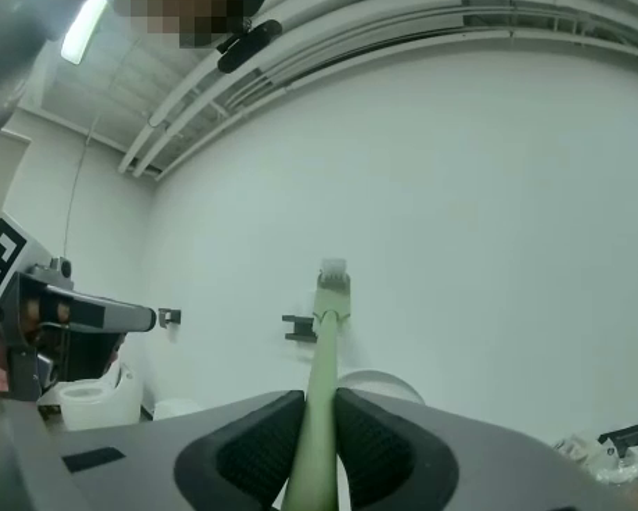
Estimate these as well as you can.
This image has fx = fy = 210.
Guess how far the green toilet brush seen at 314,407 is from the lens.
90mm

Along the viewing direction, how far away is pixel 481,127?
692mm

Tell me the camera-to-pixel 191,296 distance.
1273mm

